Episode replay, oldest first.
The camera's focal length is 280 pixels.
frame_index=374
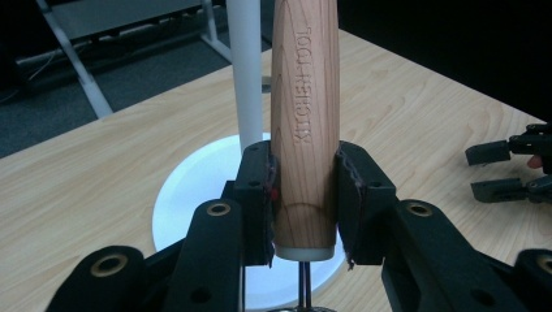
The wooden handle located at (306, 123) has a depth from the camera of 9.5 cm.
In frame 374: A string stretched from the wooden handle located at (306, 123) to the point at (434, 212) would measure 4.6 cm.
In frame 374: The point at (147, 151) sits 36.1 cm from the camera.
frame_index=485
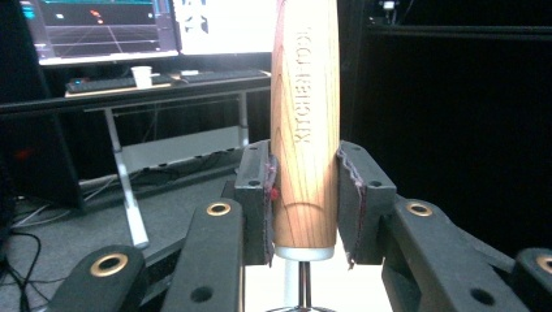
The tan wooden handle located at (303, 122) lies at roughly 9.7 cm from the camera.
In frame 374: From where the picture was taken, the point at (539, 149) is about 28.6 cm away.
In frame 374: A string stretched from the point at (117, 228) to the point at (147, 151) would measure 10.8 cm.
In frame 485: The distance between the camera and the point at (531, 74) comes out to 89.1 cm.
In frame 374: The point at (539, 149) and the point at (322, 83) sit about 31.6 cm from each other.
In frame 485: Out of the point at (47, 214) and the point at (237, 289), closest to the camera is the point at (237, 289).
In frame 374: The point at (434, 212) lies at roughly 7.0 cm from the camera.
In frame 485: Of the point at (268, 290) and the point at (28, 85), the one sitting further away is the point at (28, 85).
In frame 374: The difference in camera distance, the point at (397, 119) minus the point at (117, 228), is 11.5 cm.
